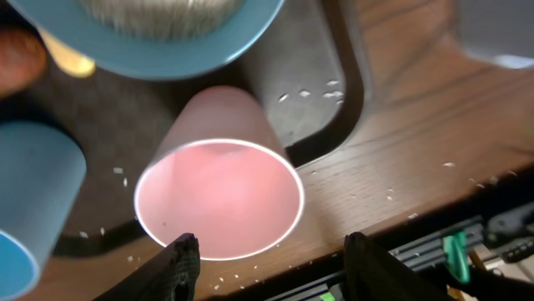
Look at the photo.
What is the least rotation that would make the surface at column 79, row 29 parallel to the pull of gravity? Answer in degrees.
12°

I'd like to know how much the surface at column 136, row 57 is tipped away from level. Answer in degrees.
77°

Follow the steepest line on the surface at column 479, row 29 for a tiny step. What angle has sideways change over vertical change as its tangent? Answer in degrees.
2°

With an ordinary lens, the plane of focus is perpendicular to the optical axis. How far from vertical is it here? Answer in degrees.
55°

